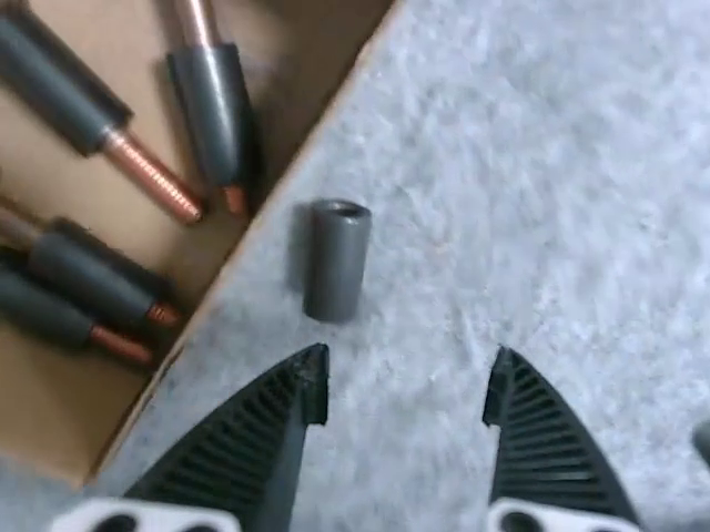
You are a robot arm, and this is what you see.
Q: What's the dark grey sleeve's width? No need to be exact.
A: 2 cm
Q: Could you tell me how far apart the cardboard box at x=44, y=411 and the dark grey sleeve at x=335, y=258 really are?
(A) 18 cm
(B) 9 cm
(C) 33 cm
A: (B)
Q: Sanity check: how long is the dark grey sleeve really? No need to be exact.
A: 4 cm
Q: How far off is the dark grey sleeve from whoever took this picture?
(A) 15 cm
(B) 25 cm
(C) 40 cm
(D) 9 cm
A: (A)
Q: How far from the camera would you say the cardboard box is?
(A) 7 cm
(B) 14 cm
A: (B)
